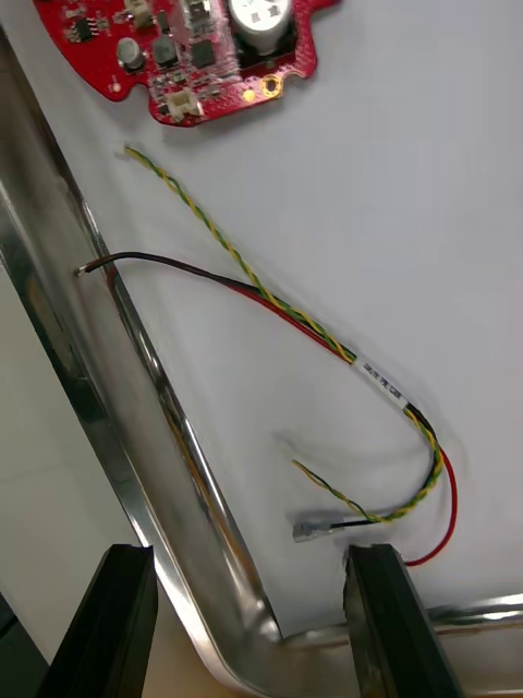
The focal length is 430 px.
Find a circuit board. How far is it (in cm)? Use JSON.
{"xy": [185, 61], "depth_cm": 12.3}
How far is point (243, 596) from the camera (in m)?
0.190
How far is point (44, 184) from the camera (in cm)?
14.0
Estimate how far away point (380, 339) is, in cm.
15.1
